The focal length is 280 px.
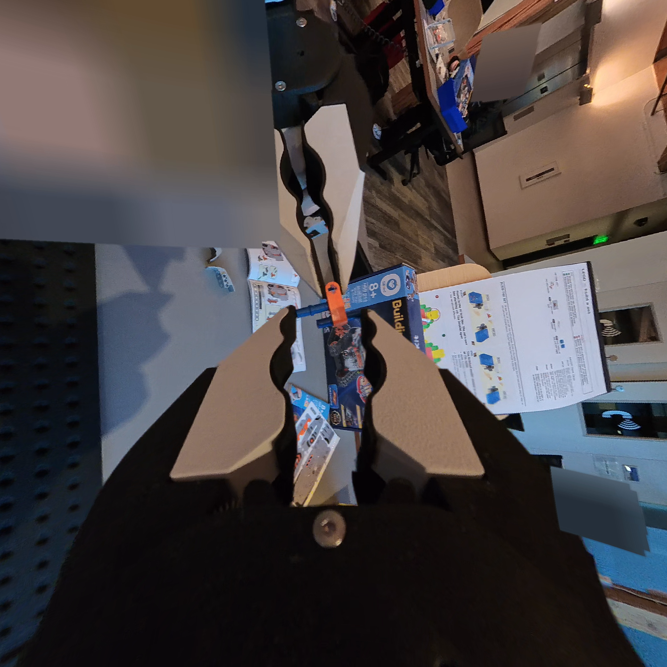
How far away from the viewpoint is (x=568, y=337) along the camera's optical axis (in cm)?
57.6

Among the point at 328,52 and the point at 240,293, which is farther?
the point at 240,293

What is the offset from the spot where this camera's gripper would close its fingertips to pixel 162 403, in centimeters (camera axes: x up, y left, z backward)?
(-11.0, 23.5, -23.5)

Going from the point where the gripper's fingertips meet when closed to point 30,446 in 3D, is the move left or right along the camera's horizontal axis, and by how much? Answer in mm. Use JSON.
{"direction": "left", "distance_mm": 298}

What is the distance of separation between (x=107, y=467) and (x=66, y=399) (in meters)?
0.095

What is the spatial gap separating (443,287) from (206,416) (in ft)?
2.007

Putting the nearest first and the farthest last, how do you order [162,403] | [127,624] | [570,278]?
[127,624]
[162,403]
[570,278]

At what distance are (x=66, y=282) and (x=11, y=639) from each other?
33.8 centimetres

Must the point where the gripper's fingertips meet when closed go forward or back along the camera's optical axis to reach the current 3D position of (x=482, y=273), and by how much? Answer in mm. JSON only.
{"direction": "forward", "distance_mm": 432}

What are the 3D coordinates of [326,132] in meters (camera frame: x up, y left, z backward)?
(0.107, 0.004, -0.149)

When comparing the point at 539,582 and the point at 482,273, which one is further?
the point at 482,273

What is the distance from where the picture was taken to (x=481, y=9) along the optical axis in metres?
1.725

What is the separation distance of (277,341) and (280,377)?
15 mm

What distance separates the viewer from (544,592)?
4.3 centimetres

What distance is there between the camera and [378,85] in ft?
8.694

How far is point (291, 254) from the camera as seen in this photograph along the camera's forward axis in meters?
0.144

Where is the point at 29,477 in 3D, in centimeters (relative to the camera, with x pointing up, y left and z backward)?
(-14.0, 29.6, -27.3)

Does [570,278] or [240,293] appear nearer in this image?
[240,293]

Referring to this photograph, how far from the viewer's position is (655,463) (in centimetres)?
324.1

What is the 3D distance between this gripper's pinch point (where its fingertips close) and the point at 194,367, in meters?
0.353

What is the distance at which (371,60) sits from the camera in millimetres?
2512

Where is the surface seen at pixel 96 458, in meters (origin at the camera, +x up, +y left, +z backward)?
(-0.140, 0.266, -0.314)

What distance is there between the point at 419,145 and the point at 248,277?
10.399 feet

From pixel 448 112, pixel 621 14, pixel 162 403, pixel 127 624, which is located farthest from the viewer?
pixel 621 14

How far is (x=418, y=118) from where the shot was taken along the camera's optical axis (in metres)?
2.303

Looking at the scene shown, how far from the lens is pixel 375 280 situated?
57.3cm

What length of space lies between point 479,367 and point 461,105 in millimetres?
2315
